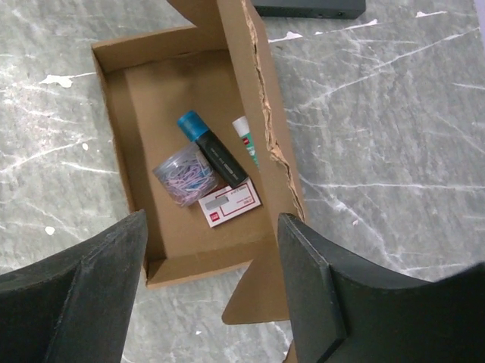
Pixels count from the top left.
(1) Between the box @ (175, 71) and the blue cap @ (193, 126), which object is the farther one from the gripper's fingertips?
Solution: the box
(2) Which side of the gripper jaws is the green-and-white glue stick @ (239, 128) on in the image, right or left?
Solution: right
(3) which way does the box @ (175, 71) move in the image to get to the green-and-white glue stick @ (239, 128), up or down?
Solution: down
